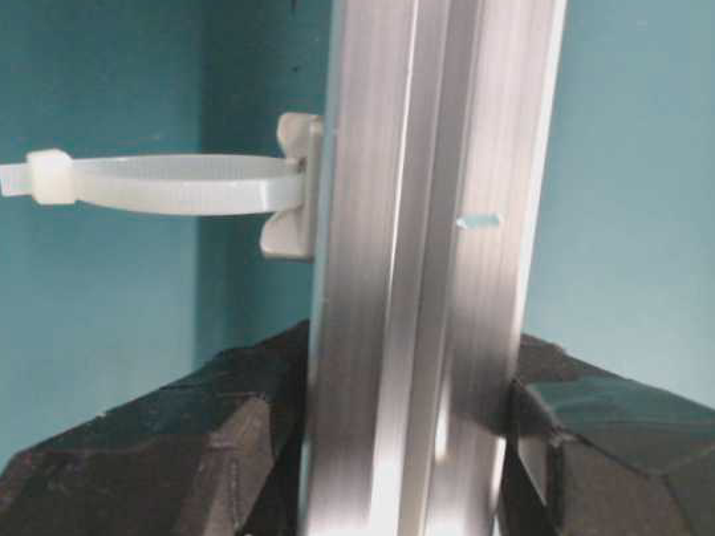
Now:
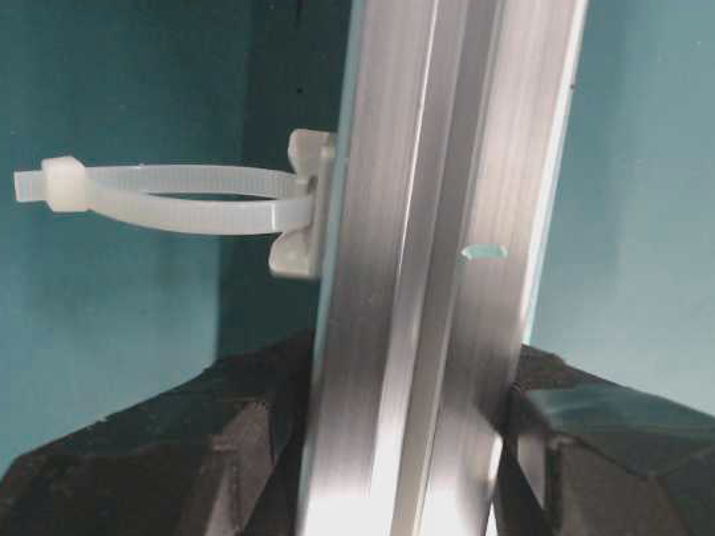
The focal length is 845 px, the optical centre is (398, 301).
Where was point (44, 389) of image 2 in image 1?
[89, 316]
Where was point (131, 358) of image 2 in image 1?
[166, 287]
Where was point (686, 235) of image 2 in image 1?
[650, 170]
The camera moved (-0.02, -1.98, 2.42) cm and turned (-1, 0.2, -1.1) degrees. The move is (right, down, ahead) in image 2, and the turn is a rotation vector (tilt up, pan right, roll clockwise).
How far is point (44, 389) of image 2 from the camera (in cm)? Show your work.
Match in image 1: (89, 316)
Lens distortion: small
Corrected for the turn = (89, 316) rotated by (1, -0.2, 1.1) degrees = (86, 295)
Shift in y = 295 − 389 = -94 px
Pixels from centre = 295 − 301 = -6 px
Depth = (focal length × move down − pixels from centre × move ahead) / shift = (845 × (-1.98) − (-6) × 2.42) / (-94) = (-1673.1 − (-14.52)) / (-94) = -1658.58 / (-94) = 17.6 cm
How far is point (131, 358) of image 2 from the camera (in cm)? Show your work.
Match in image 1: (166, 287)
Lens distortion: small
Corrected for the turn = (166, 287) rotated by (1, -0.2, 1.1) degrees = (163, 268)
Shift in y = 268 − 358 = -90 px
Pixels from centre = 268 − 301 = -33 px
Depth = (focal length × move down − pixels from centre × move ahead) / shift = (845 × (-1.98) − (-33) × 2.42) / (-90) = (-1673.1 − (-79.86)) / (-90) = -1593.24 / (-90) = 17.7 cm
